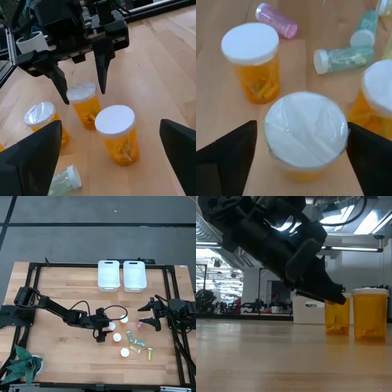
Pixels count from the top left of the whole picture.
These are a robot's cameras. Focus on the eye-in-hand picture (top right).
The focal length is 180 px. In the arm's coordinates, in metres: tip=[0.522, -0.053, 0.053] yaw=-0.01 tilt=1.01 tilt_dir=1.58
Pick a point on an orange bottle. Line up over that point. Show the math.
Orange bottle: pixel (306, 135)
Spot straight below the gripper: (300, 130)
Error right in the picture ≈ 0.002 m
Error up in the picture ≈ -0.010 m
Picture right, in the arm's axes = (cos(yaw), sin(yaw)) = (cos(-0.01), sin(-0.01)) = (1.000, -0.010)
Picture up, in the arm's axes = (-sin(yaw), cos(yaw)) = (0.010, 1.000)
Move = error right × picture right + error up × picture up = 0.002 × (1.000, -0.010) + (-0.010) × (0.010, 1.000) = (0.002, -0.010) m
New position = tip + move = (0.522, -0.053) + (0.002, -0.010) = (0.524, -0.063) m
Distance to move = √(0.002² + (-0.010)²) = 0.010 m
Lined up to begin with (within 0.02 m)? 0.010 < 0.02, so yes
